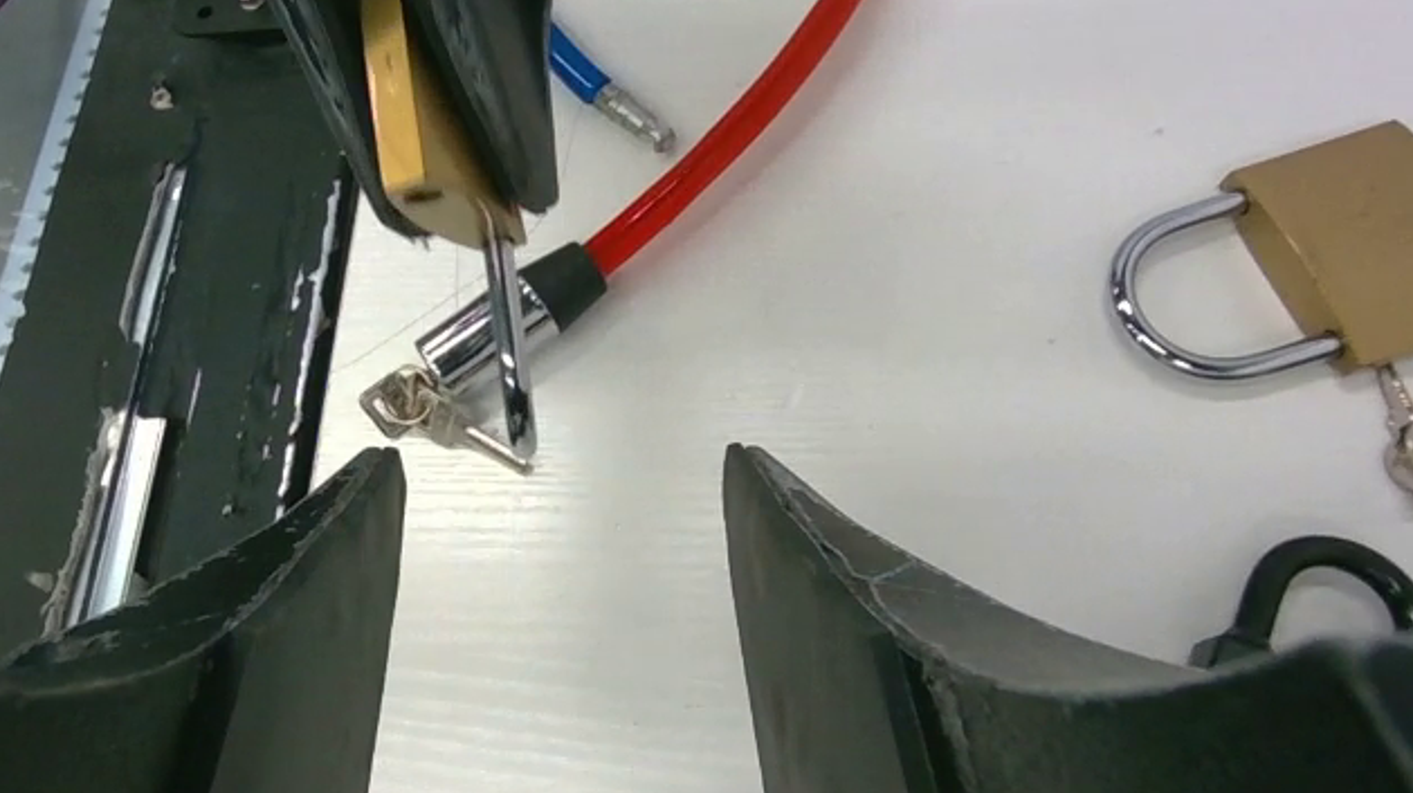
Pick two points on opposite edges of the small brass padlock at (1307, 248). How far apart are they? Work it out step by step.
Actual span ≈ 6.4 cm
Edge pixels: (1279, 158), (1345, 368)
Span in pixels = √((1345 − 1279)² + (368 − 158)²) = 220 px
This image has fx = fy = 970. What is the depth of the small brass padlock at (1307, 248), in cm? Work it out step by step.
Distance from the camera = focal length × actual span ÷ span in pixels = 970 × 6.4 ÷ 220 = 28.2 cm
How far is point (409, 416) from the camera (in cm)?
30.6
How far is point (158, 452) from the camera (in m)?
0.32
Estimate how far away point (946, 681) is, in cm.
6.3
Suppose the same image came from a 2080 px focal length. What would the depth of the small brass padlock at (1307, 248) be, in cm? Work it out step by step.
Distance from the camera = focal length × actual span ÷ span in pixels = 2080 × 6.4 ÷ 220 = 60.5 cm
